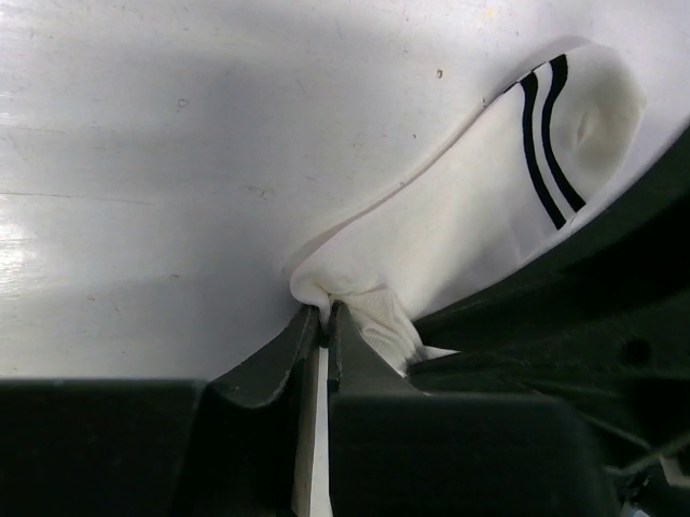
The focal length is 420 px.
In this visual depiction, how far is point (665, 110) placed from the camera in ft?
0.763

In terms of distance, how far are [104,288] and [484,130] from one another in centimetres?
14.2

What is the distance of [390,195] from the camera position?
0.507 feet

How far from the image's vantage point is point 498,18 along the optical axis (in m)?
0.152

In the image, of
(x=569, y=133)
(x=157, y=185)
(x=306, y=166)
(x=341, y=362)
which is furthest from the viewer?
(x=569, y=133)

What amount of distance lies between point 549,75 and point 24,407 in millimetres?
195

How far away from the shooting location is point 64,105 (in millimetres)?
97

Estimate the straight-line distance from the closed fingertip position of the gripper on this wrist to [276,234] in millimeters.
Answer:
33

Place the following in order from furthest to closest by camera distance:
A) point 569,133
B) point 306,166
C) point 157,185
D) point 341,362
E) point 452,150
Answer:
point 569,133
point 452,150
point 306,166
point 157,185
point 341,362

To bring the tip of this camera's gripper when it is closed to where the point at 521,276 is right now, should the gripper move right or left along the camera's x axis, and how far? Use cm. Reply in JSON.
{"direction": "right", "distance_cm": 6.9}

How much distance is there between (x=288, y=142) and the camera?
0.128 meters

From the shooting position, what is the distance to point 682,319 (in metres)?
0.102

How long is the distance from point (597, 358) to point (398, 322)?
6.9 cm

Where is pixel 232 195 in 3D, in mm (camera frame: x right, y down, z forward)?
(-33, -19, 124)

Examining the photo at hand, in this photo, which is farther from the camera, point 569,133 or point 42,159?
point 569,133

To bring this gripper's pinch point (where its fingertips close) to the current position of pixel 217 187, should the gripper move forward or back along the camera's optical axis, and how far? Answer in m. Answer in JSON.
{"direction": "back", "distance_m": 0.028}

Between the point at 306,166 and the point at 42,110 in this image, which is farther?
the point at 306,166

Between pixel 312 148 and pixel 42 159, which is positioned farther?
pixel 312 148

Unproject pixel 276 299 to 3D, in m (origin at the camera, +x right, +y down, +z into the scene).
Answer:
(-0.023, 0.013, 0.145)

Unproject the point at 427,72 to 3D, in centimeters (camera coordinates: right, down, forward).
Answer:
(2.9, -6.5, 14.4)

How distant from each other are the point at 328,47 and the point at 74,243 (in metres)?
0.089

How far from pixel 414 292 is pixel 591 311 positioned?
0.063 meters

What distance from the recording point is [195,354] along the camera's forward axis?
136 mm

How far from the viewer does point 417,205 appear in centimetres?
15.9

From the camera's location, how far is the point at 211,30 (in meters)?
0.107

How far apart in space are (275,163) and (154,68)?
4.0 cm

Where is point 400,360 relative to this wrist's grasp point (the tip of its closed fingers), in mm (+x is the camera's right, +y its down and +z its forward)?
(29, 22, 18)
